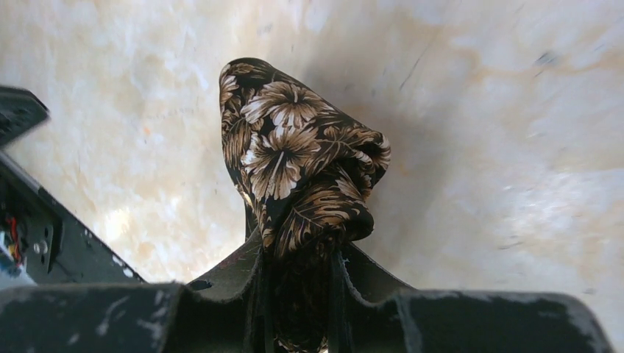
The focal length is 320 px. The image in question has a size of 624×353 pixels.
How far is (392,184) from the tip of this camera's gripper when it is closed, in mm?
52

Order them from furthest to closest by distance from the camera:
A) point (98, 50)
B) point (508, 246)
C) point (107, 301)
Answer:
point (98, 50) > point (508, 246) > point (107, 301)

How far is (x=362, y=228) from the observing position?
0.317 ft

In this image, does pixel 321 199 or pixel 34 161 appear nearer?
pixel 321 199

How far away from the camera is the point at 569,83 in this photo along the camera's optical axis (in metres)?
0.128

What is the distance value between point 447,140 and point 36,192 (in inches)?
15.72

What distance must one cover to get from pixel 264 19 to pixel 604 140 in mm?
173

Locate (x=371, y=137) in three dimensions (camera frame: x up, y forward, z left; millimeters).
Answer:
(13, 105, -20)

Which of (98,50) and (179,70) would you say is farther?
(98,50)

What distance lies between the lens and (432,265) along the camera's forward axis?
16.5cm

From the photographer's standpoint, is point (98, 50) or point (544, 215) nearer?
point (544, 215)

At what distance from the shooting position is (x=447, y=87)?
0.484ft

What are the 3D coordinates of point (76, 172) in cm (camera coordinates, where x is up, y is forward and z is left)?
(0.6, 29.4, 22.0)

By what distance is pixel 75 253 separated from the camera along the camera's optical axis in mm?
317

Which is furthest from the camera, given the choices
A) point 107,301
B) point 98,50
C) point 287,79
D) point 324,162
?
point 98,50

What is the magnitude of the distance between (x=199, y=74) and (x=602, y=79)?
21.0 cm

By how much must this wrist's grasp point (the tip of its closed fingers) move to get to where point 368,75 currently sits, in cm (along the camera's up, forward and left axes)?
(7.3, 1.4, -3.3)

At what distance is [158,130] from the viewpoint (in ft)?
0.775

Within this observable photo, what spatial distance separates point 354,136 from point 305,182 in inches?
0.92

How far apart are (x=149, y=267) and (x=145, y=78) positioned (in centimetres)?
15.5

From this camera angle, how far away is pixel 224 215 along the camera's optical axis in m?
0.222

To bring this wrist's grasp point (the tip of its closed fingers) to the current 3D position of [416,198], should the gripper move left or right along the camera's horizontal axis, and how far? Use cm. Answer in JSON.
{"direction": "right", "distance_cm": 5.7}

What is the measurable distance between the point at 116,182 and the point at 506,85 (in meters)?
0.288

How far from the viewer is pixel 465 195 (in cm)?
15.2

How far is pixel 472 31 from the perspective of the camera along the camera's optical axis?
13.9 centimetres

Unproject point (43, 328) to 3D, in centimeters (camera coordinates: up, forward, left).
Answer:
(-1.5, 3.1, 2.6)

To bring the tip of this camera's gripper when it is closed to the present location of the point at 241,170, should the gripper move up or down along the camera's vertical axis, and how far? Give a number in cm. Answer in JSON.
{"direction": "up", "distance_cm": 2.3}
